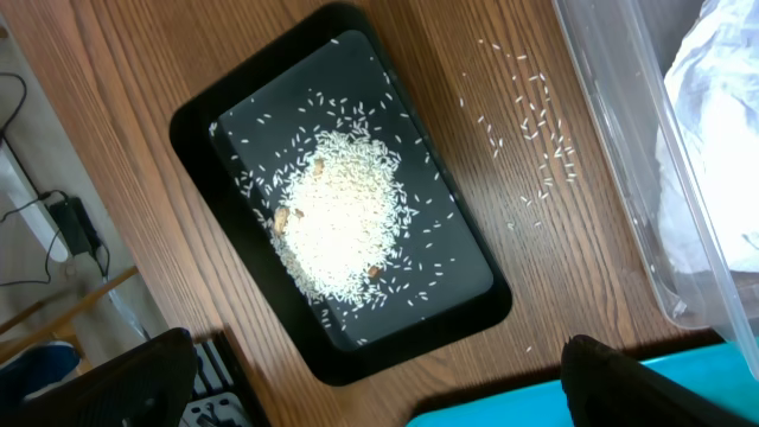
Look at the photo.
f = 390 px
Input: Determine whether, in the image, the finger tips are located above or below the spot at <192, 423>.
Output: In the image, the finger tips are above the spot at <192, 423>.
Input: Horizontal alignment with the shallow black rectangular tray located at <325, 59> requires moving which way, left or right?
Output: The shallow black rectangular tray located at <325, 59>? left.
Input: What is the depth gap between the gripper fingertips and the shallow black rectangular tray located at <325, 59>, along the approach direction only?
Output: The shallow black rectangular tray located at <325, 59>: 26.7 cm.
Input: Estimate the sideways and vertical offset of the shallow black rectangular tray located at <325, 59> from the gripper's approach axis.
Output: The alignment correction needed for the shallow black rectangular tray located at <325, 59> in the tool frame is 4.5 cm to the left and 4.7 cm up.
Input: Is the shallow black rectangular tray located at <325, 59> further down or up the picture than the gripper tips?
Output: The shallow black rectangular tray located at <325, 59> is further up in the picture.
